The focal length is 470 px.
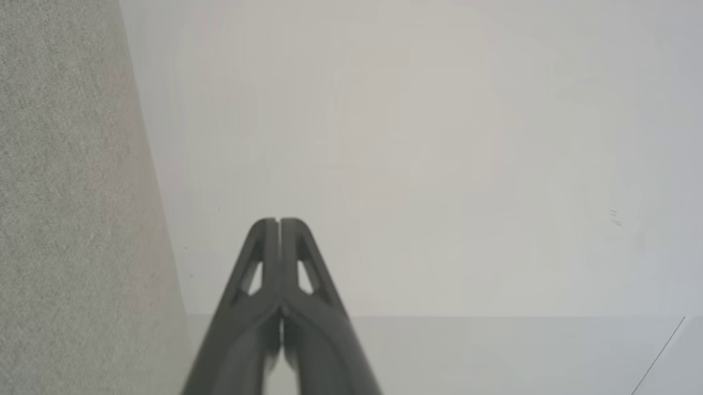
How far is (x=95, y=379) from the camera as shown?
10.77 inches

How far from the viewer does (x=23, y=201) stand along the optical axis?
0.20 meters

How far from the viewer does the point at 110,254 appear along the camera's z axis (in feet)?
0.97

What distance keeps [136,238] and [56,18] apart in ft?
0.58

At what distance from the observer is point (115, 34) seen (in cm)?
31.3

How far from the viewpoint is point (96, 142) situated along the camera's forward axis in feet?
0.89

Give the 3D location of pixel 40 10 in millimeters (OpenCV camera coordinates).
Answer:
(-156, -93, 211)

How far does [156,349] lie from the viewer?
1.300 feet

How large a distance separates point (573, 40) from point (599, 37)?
24 millimetres

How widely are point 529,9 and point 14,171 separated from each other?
1.421ft

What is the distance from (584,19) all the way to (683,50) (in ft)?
0.37

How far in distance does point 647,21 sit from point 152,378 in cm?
54.8

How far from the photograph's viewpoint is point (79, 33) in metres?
0.25

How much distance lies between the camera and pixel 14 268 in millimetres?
194

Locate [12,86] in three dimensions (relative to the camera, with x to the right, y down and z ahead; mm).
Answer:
(-152, -49, 189)

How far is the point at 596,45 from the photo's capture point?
1.553 feet

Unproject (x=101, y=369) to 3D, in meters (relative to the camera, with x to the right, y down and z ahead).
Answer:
(-0.154, 0.107, 0.281)

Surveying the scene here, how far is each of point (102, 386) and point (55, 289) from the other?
0.305 ft
